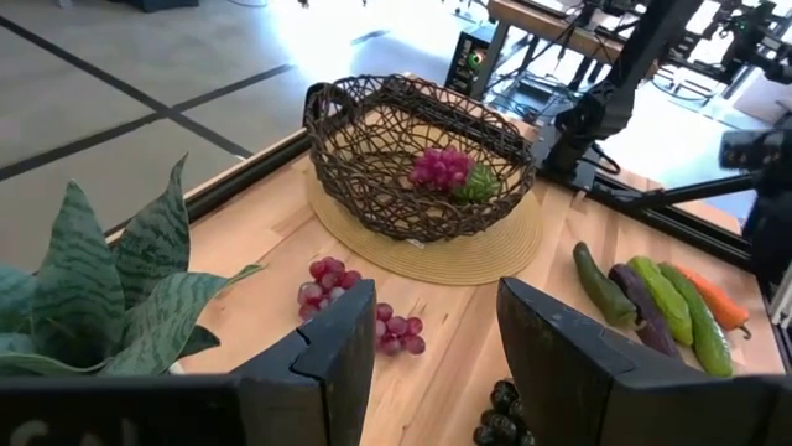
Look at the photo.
Q1. Sideways distance, fingertips to the green leaf at (152, 248)? Answer in centimeters. A rough figure will do. Digits only. Count right as positive.
A1. -15

Q2. How much approach distance remains between the fingertips and the green leaf at (152, 248)? Answer in centimeters. A rough figure will do. Digits only.
A2. 11

